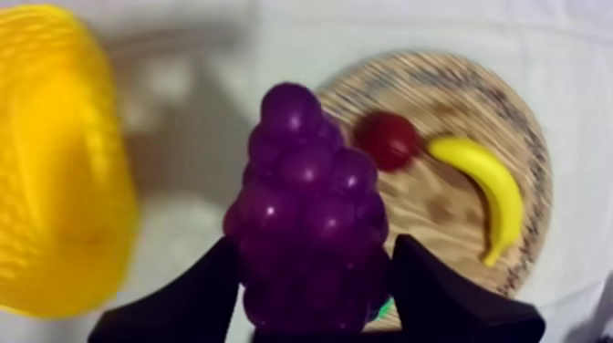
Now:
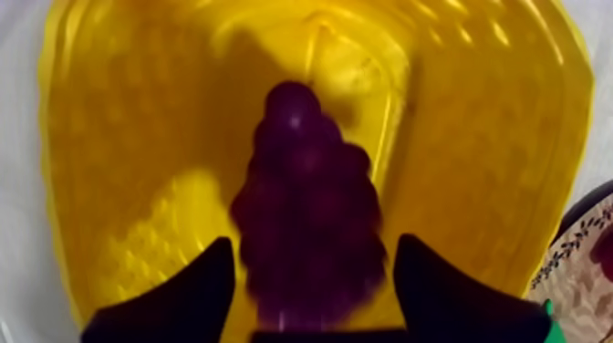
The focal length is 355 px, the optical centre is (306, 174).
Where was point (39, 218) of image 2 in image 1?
out of view
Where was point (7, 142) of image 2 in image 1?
out of view
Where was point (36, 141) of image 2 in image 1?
out of view
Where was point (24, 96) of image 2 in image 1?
out of view
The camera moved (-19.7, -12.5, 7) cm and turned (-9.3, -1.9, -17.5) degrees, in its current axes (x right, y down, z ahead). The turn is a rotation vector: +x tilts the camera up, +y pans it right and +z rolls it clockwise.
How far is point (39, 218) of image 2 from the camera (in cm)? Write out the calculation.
Match in image 1: out of view, so can't triangulate
Estimated depth ≈ 23.6 cm
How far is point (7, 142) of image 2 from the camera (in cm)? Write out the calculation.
Match in image 1: out of view, so can't triangulate
Estimated depth ≈ 21.3 cm
